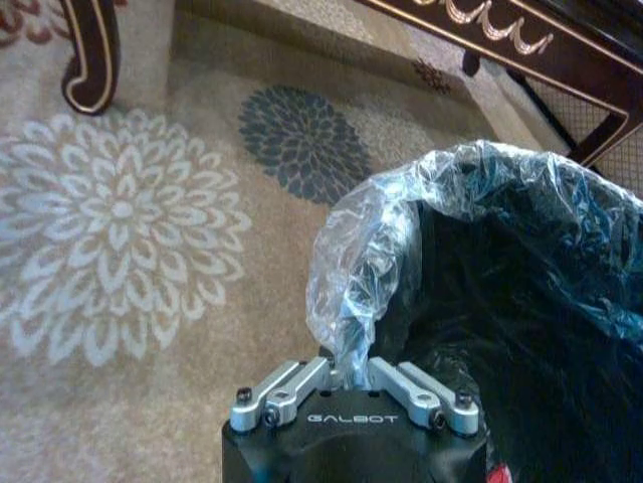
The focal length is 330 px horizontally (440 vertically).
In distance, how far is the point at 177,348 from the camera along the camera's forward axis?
1.622 feet

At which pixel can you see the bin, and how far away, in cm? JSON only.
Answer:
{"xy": [522, 303], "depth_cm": 24.3}

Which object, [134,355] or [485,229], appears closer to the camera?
[485,229]

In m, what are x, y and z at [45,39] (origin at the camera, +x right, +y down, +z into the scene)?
(-0.603, -0.323, 0.699)

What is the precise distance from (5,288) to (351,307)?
542 mm

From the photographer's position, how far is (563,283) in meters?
0.224

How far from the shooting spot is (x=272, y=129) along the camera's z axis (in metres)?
0.843

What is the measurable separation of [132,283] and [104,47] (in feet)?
1.089

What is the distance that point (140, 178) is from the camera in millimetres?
619

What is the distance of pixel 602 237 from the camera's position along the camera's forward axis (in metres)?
0.202

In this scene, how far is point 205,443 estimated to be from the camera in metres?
0.447

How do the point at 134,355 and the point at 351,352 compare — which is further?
the point at 134,355

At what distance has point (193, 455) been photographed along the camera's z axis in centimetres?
43.5

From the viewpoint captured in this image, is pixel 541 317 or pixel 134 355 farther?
pixel 134 355

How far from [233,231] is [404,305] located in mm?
495

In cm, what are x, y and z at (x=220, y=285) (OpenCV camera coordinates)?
(-18.6, 5.8, 57.3)

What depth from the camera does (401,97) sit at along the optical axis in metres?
1.230

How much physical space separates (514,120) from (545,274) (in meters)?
1.643
